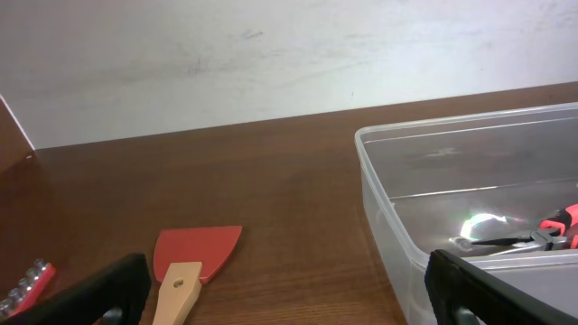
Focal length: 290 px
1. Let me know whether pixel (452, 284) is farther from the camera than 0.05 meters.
yep
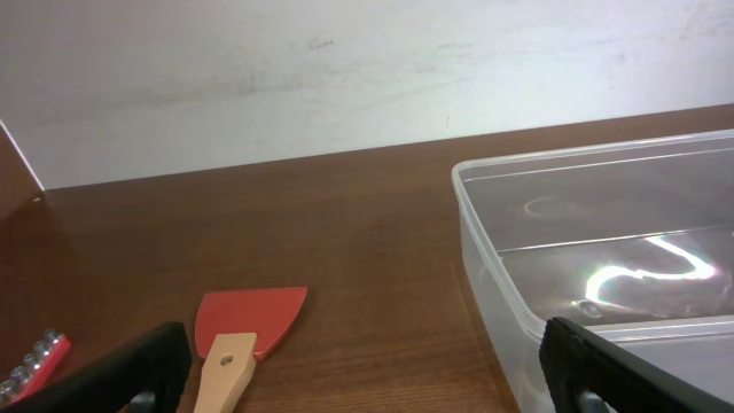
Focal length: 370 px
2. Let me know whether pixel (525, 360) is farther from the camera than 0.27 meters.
nope
